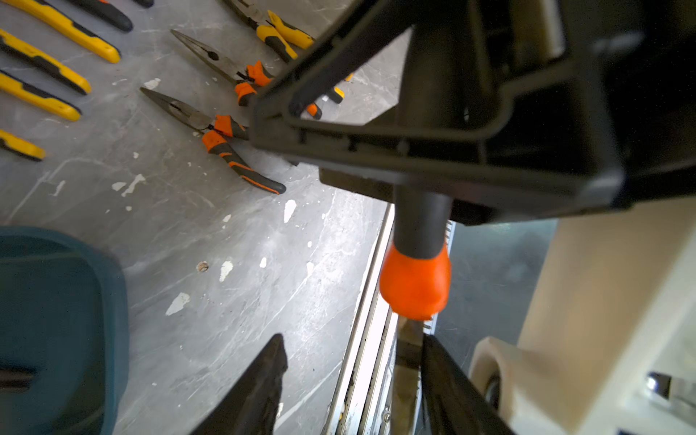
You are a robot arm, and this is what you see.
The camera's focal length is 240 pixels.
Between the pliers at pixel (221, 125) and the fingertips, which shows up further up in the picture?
the pliers at pixel (221, 125)

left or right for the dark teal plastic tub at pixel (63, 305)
left

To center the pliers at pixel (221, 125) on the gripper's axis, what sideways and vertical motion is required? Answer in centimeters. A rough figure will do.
13 centimeters left and 5 centimeters up

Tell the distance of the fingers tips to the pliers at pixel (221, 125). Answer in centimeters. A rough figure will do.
25 centimeters

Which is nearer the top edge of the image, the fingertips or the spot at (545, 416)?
the fingertips

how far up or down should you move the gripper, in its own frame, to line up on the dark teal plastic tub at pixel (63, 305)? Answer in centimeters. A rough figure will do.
7 centimeters down

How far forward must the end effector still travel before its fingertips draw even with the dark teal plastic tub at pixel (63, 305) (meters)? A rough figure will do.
0.08 meters

